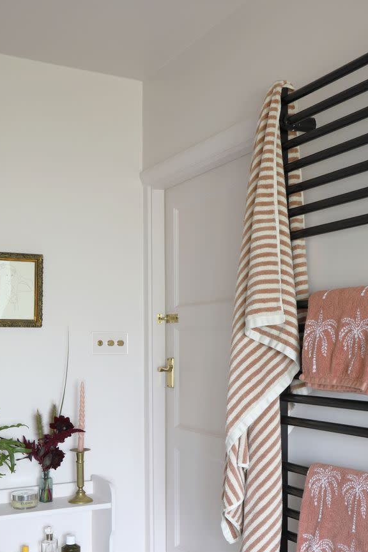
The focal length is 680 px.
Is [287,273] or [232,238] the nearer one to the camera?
[287,273]

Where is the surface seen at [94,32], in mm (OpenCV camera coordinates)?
(-308, -840, 2486)

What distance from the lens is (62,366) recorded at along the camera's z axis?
2.64 m

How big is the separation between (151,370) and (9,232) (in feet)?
2.51

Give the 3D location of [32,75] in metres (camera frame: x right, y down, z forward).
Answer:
(-0.58, -0.76, 2.73)

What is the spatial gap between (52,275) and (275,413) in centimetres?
123

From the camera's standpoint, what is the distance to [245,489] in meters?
1.81

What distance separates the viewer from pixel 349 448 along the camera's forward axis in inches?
66.7

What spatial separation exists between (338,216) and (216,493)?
1.10m

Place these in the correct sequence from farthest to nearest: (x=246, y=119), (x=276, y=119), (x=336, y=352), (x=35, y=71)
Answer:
(x=35, y=71), (x=246, y=119), (x=276, y=119), (x=336, y=352)

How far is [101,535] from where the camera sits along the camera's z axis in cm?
250

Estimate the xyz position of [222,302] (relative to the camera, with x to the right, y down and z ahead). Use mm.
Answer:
(134, 93, 2363)

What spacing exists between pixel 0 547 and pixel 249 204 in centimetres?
157

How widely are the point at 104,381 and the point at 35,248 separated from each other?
59 cm

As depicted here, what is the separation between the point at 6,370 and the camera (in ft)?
8.34

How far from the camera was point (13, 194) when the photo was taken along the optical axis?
2.64 meters

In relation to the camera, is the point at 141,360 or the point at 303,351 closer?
the point at 303,351

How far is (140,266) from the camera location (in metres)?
2.85

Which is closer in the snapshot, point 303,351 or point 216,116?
point 303,351

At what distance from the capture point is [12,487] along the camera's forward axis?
2.48 metres

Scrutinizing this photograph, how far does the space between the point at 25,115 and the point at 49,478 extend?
137 cm

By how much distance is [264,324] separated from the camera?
170 centimetres

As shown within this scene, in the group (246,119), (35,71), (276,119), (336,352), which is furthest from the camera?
(35,71)
